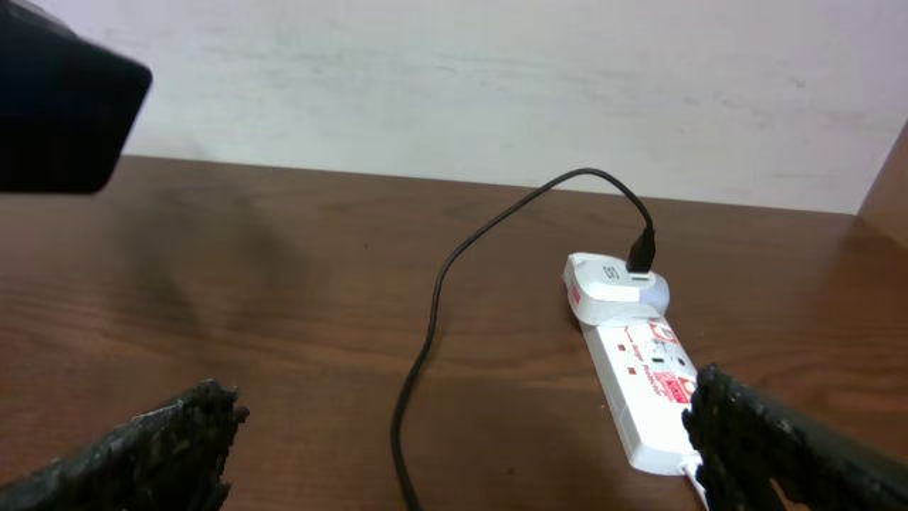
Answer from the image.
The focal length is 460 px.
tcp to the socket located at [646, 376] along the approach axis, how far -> 6.3 in.
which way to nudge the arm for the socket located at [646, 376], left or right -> Right.
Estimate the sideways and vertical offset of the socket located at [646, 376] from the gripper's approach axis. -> 4.8 in right, 4.7 in down.
